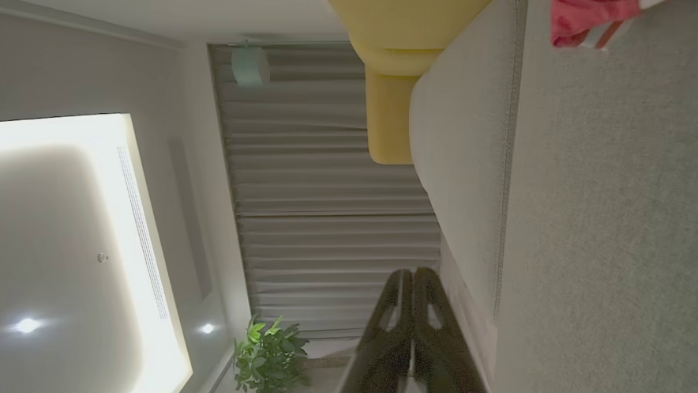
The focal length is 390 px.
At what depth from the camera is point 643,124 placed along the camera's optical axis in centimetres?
16.8

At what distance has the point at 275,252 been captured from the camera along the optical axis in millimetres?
4065

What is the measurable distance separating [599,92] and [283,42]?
368.5 cm

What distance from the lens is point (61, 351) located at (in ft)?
8.34

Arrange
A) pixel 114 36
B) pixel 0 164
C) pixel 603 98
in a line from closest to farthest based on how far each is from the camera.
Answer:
pixel 603 98 → pixel 0 164 → pixel 114 36

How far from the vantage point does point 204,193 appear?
3.96 m

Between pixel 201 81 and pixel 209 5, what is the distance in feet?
4.98

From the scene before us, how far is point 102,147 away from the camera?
9.960 feet

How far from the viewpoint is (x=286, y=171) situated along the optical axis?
3.89m

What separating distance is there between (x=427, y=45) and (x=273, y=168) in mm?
2694

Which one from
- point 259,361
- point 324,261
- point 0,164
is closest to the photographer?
point 0,164

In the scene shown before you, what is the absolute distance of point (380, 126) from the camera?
2.81 m

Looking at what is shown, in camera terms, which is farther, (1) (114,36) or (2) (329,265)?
(2) (329,265)

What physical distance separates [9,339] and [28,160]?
999 mm

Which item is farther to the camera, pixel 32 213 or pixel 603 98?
pixel 32 213

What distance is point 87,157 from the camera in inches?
115.26

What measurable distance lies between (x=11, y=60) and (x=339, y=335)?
3.32 metres

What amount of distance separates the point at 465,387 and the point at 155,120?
3.72 metres

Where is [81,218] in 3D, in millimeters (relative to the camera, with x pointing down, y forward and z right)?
(159, 2822, -1748)

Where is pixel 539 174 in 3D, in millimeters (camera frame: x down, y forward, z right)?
(-19, 293, 149)

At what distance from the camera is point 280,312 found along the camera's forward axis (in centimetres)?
420.8

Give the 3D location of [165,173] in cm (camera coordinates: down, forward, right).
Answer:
(-17.1, 349.6, -148.8)
